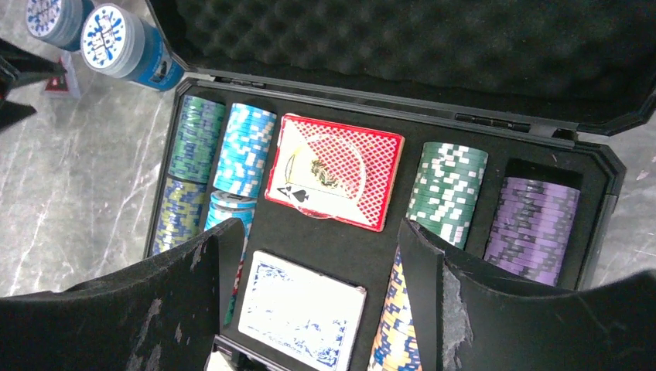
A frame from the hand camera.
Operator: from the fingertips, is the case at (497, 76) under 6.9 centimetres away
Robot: nope
